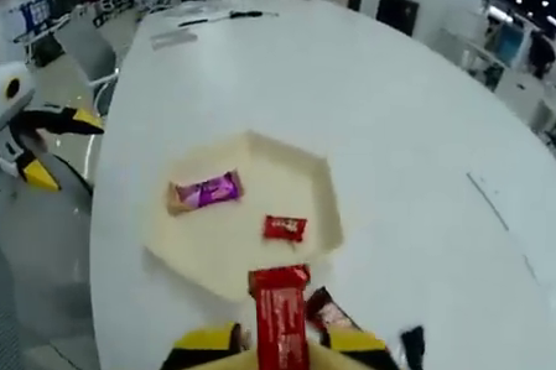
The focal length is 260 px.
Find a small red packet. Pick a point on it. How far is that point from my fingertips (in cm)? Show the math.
Where the fingertips would meet: pixel (301, 315), depth ≈ 12.8 cm
Small red packet: pixel (279, 227), depth ≈ 26.6 cm
Ahead = object depth - fingertip depth = 26.6 - 12.8 = 13.8 cm
Right of the fingertips ≈ -1.2 cm
Down from the fingertips ≈ -3.7 cm
Straight-line distance = √(ahead² + right² + down²) = √(13.8² + (-1.2)² + (-3.7)²) = 14.3 cm
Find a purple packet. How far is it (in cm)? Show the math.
Location: (185, 198)
Edges: (167, 200), (241, 184)
Size in pixels = √((241 - 167)² + (200 - 184)²) = 76 px
Actual size ≈ 8.7 cm
Depth = focal length × actual size / size in pixels = 260 × 8.7 / 76 = 29.8 cm
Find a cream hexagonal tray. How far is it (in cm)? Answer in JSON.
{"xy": [213, 244], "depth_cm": 26.6}
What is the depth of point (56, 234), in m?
0.247
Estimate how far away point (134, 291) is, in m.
0.231
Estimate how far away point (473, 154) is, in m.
0.403
